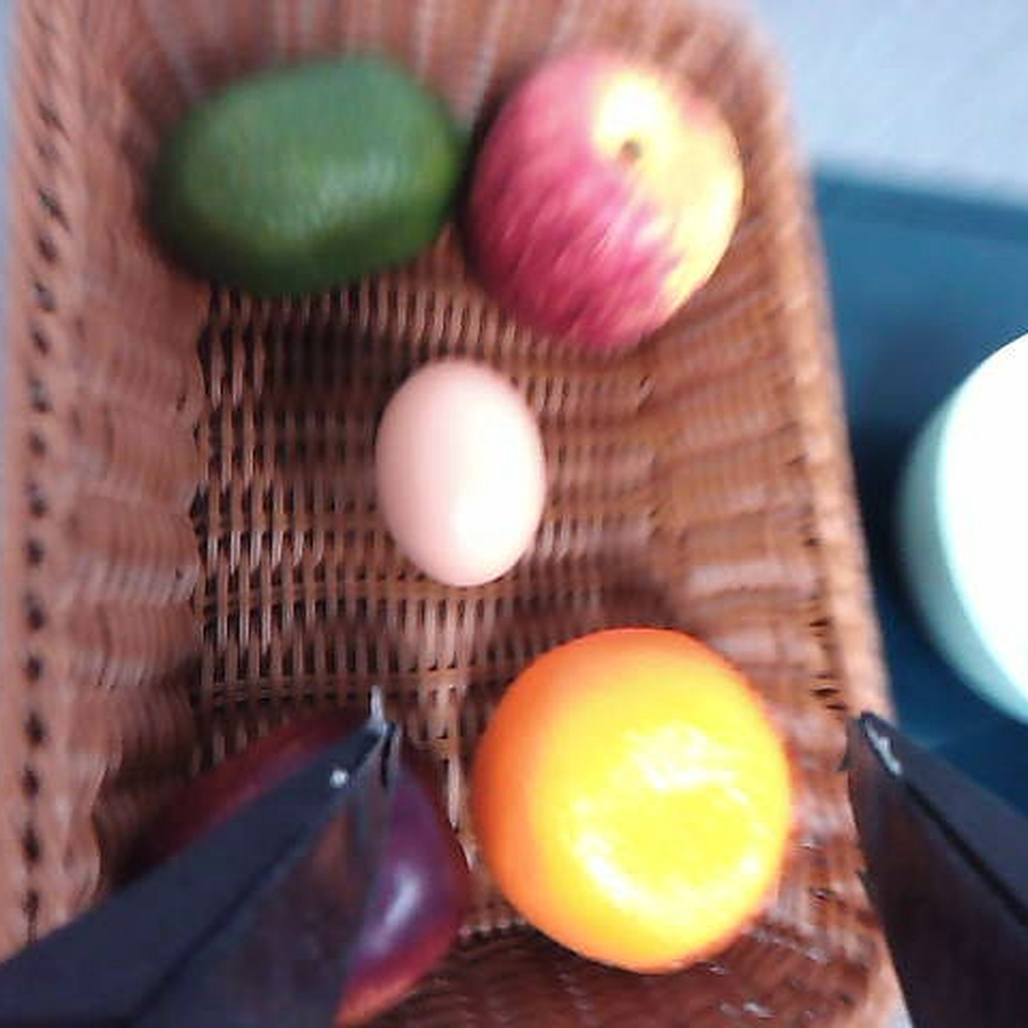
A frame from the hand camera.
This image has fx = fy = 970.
- true width of the egg near column 459, row 440: 4.2 centimetres
- distance the red-yellow apple near column 607, row 187 to the green fruit near column 307, row 180: 7.0 centimetres
- grip width for the red-yellow apple near column 607, row 187: 6.8 centimetres
- required jaw opening for the orange near column 630, row 780: 7.7 centimetres
- the orange near column 630, row 780 distance from lens: 21.6 centimetres
- Euclidean distance the egg near column 459, row 440 to the orange near column 630, row 780: 9.2 centimetres
